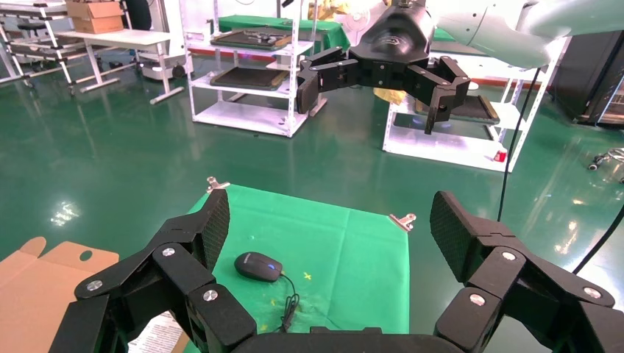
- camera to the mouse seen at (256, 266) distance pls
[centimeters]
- 67.9 centimeters
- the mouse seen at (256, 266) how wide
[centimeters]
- 5.3 centimeters
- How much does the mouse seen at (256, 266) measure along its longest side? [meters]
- 0.099 meters
